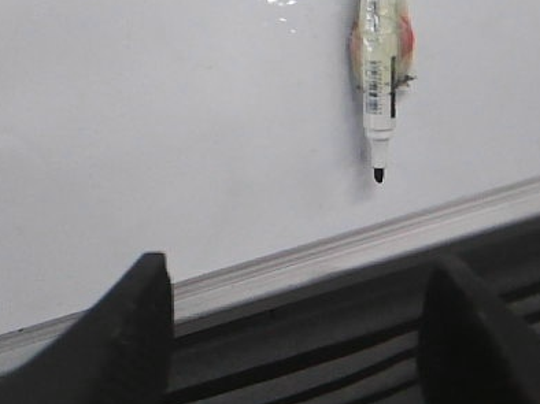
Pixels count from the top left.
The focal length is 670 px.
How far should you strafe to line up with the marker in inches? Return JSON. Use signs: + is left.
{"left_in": -1.5}

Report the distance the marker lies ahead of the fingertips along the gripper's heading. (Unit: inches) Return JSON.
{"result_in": 7.4}

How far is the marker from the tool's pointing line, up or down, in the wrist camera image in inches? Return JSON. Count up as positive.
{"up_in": 0.3}

